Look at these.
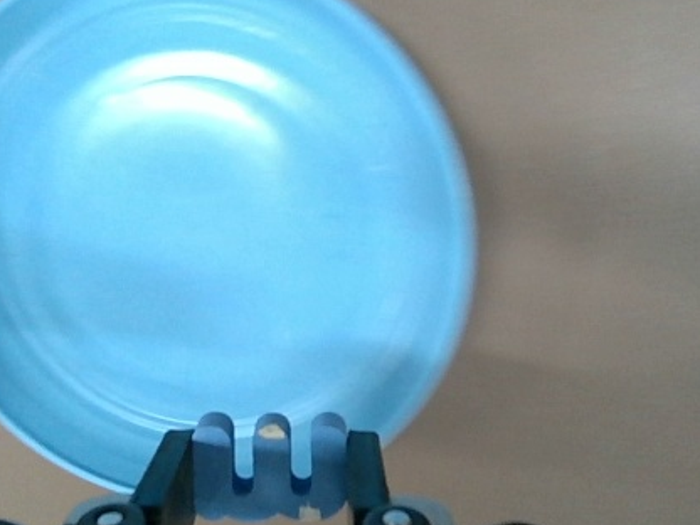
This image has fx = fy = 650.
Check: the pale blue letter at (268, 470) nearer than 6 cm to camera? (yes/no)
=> No
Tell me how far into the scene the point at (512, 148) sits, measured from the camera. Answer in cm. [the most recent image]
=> Its depth is about 23.3 cm.
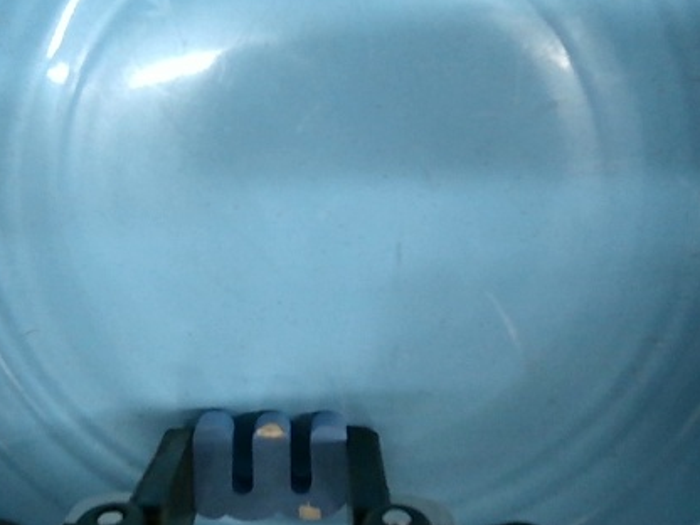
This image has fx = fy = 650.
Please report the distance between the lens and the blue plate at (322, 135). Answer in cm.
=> The depth is 13.4 cm.
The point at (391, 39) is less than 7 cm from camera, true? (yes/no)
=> No
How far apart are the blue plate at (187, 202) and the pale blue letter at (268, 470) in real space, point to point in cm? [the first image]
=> Best guess: 12.1 cm.
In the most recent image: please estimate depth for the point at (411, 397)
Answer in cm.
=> Looks like 15.1 cm.
